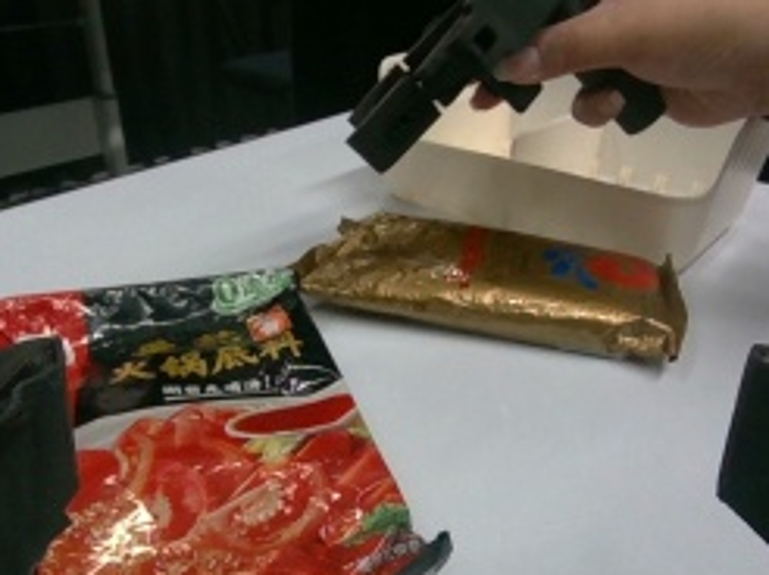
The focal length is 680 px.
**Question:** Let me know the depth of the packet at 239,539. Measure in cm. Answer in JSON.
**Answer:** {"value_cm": 19.0}

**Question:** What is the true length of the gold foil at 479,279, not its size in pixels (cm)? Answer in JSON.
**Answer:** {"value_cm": 18.7}

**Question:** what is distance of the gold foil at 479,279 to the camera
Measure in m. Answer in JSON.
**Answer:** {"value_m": 0.337}

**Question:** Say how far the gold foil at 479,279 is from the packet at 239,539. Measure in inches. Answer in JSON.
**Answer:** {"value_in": 7.8}

